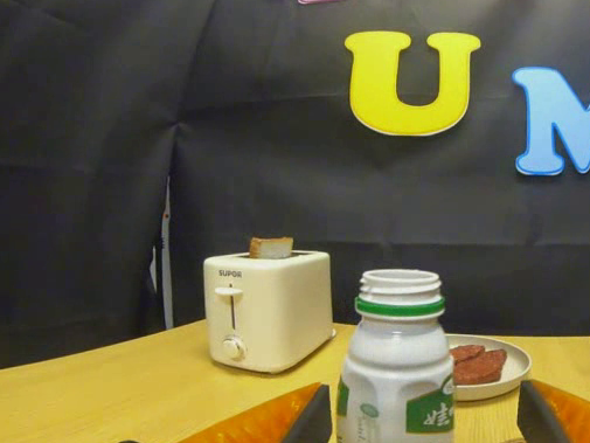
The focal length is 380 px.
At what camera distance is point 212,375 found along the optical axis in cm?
40.9

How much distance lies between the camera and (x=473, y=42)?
67.1 centimetres

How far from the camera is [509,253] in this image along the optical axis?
628mm

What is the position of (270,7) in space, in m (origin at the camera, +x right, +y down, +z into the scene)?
(-0.120, -0.624, 0.861)

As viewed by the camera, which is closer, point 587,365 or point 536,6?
point 587,365

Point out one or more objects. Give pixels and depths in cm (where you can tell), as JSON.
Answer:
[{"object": "cream toaster", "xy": [268, 310], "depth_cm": 41.0}, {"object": "wooden table", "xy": [59, 410]}, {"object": "white bottle", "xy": [396, 410], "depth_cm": 11.5}]

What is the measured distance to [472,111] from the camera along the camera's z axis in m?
0.669

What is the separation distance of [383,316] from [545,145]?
68.6 cm

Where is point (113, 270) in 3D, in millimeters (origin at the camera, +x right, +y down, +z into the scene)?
(-427, 115, 806)

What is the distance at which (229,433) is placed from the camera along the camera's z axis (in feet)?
0.353

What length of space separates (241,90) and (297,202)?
1.125 ft

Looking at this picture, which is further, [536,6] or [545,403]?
[536,6]

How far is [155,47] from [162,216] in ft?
1.533

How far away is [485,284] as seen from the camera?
64.3cm

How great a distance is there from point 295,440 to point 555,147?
743 mm

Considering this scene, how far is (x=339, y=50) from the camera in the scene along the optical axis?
0.778m

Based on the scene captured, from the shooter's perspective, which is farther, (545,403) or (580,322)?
(580,322)

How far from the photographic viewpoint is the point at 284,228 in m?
0.797
